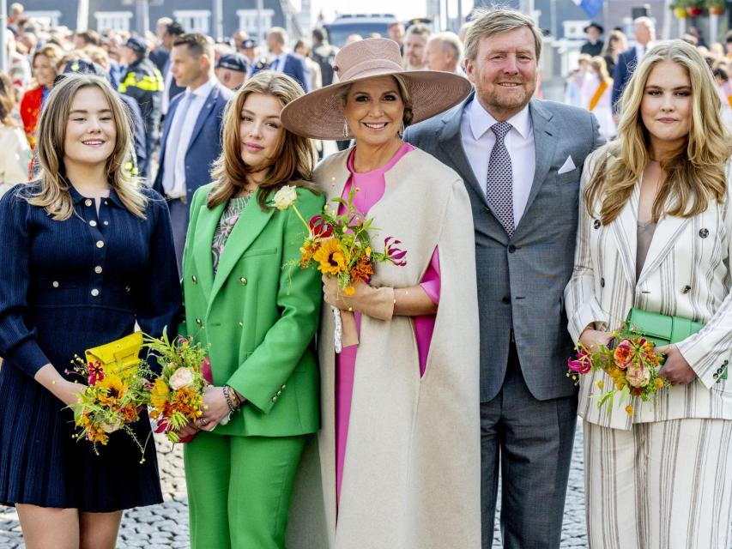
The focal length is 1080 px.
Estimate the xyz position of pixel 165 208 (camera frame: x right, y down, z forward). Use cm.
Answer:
(-81, -27, 434)

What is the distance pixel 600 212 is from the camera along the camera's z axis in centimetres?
413

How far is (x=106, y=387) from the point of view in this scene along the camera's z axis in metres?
3.83

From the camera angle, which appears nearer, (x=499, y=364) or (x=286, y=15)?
(x=499, y=364)

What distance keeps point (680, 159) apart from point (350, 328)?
1.41 m

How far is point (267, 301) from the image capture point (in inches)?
160

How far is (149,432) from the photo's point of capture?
420 centimetres

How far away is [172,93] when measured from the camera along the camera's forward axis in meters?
11.7

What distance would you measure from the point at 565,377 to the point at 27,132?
681cm

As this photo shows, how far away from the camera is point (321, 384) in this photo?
4172 mm

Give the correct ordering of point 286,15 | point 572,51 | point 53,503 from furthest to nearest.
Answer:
point 286,15 → point 572,51 → point 53,503

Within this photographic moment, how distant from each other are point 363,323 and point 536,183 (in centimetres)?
91

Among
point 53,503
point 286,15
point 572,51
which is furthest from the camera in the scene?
point 286,15

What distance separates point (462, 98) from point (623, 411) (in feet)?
4.60

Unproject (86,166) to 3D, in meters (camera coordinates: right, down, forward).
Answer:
(-1.08, -0.42, 4.17)

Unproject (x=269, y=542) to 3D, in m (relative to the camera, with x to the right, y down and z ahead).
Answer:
(-0.36, 1.00, 4.04)

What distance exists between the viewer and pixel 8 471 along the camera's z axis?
397cm

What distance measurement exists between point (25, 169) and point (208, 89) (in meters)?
1.81

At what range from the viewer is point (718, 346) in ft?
12.7

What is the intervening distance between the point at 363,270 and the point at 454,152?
33.2 inches

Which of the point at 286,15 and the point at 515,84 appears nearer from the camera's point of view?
the point at 515,84

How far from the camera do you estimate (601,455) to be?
163 inches
